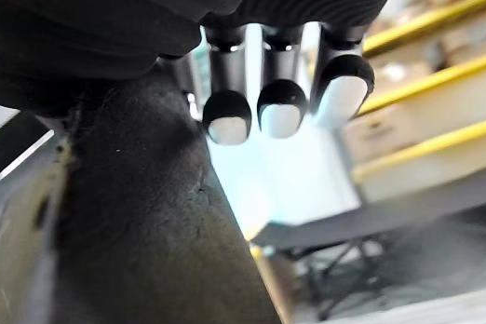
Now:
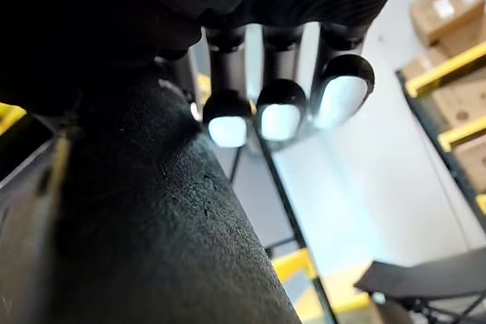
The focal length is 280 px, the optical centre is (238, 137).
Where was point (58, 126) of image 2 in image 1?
on the gripper
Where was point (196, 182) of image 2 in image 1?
on the gripper
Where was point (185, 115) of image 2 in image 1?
on the gripper
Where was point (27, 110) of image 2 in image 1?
on the gripper
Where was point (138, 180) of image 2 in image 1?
on the gripper
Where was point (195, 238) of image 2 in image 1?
on the gripper
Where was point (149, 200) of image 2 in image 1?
on the gripper
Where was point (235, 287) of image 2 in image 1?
on the gripper
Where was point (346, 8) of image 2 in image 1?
on the gripper
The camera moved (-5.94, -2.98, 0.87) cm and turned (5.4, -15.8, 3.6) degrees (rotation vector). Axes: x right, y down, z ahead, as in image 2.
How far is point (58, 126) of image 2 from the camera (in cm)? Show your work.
Same point in image 1: it moves with the camera, so can't triangulate
Depth ≈ 6.5 cm
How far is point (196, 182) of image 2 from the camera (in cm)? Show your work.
Same point in image 1: it moves with the camera, so can't triangulate
Depth ≈ 6.9 cm
